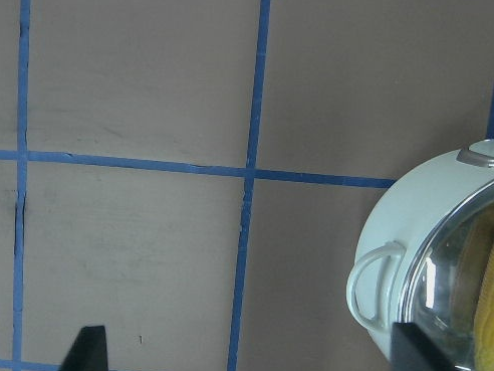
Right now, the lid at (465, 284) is 15 in from the gripper tips.
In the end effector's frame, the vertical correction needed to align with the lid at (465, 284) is 4 in down.
